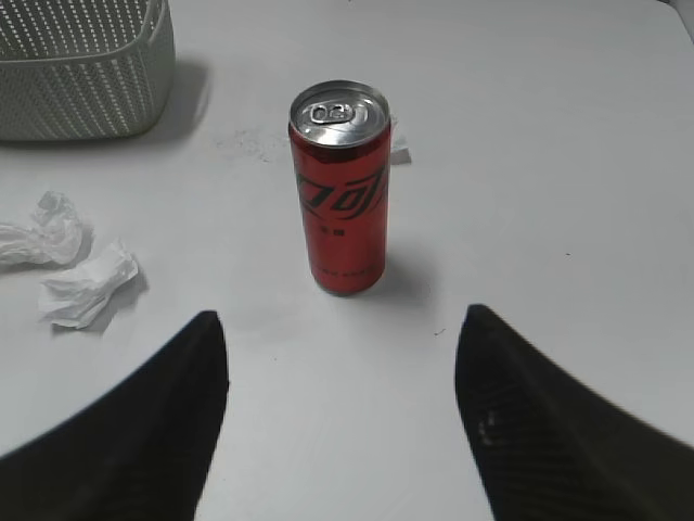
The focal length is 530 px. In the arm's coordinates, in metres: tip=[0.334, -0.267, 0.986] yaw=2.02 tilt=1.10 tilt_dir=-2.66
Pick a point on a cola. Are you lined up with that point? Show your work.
Cola: at (338, 188)
Going straight down, the gripper lands: below the image
Error right in the image ~ -0.007 m
Error up in the image ~ 0.148 m
Image right, in the arm's axes = (cos(yaw), sin(yaw)) = (cos(2.02), sin(2.02)) = (-0.434, 0.901)
Image up, in the arm's axes = (-sin(yaw), cos(yaw)) = (-0.901, -0.434)
Move = error right * image right + error up * image up = -0.007 * (-0.434, 0.901) + 0.148 * (-0.901, -0.434) = (-0.130, -0.071) m
Target = tip + move = (0.334, -0.267) + (-0.130, -0.071) = (0.204, -0.338) m
Length of the move = sqrt((-0.130)**2 + (-0.071)**2) = 0.148 m
Lined up (within 0.02 m)? 0.148 >= 0.02, so no
